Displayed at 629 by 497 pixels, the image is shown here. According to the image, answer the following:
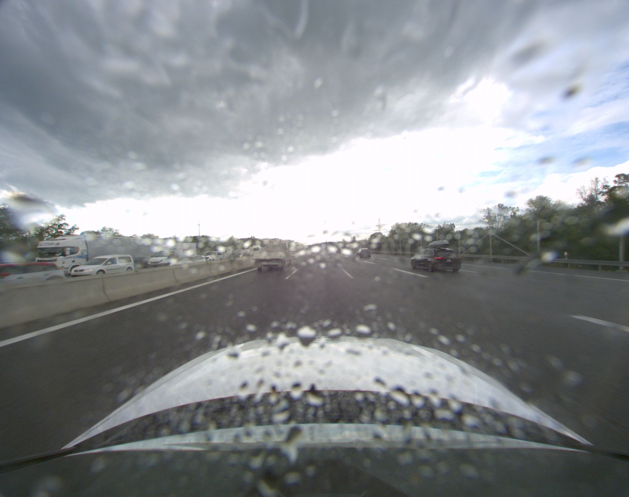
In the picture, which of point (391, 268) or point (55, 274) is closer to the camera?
point (55, 274)

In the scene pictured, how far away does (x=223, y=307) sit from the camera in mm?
6258

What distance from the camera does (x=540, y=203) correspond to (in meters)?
43.5

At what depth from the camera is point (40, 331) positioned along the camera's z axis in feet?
15.1

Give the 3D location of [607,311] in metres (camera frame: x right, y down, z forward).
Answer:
(6.34, 1.40, 5.17)

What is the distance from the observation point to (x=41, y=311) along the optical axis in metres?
5.60

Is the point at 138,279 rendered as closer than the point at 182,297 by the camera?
No

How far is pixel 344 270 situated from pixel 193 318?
11800 mm

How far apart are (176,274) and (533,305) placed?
1313 cm

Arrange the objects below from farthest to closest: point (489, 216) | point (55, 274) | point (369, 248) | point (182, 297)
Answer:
point (489, 216) > point (369, 248) > point (55, 274) > point (182, 297)

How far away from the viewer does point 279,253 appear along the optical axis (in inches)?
601

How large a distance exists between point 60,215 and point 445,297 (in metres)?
83.4

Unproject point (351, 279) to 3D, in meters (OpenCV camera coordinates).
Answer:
(1.58, 1.56, 11.34)

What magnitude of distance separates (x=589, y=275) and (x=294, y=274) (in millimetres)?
15347

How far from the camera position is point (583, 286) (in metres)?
8.49

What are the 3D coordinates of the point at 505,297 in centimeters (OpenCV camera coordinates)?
(549, 145, 691)

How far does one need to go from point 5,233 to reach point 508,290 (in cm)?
8582

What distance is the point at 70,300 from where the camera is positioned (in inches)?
249

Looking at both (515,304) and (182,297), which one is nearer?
(515,304)

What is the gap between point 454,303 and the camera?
6.09 m

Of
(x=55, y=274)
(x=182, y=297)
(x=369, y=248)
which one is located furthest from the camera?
(x=369, y=248)

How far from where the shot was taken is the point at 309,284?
1008cm

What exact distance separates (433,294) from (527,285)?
458 cm
